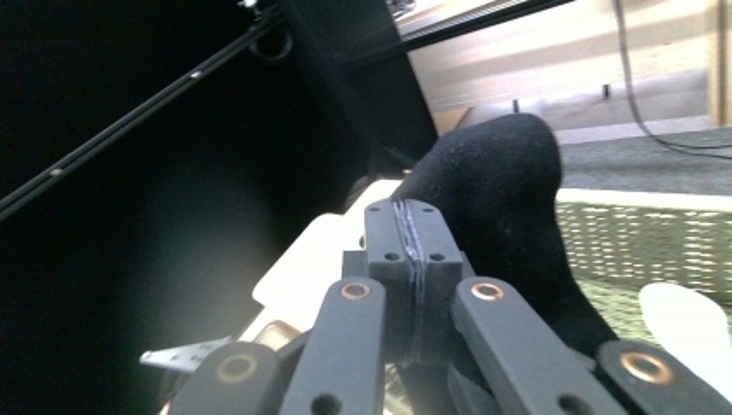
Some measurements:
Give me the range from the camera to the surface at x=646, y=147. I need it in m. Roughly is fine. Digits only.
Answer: 1.4
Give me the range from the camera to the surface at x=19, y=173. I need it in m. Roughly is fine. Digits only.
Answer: 1.0
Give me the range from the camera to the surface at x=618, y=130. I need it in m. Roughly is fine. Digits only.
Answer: 1.5
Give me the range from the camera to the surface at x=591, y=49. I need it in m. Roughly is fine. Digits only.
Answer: 1.4
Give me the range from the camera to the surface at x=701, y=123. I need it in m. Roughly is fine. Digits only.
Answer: 1.3
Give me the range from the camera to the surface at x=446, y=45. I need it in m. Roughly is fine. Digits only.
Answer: 1.6
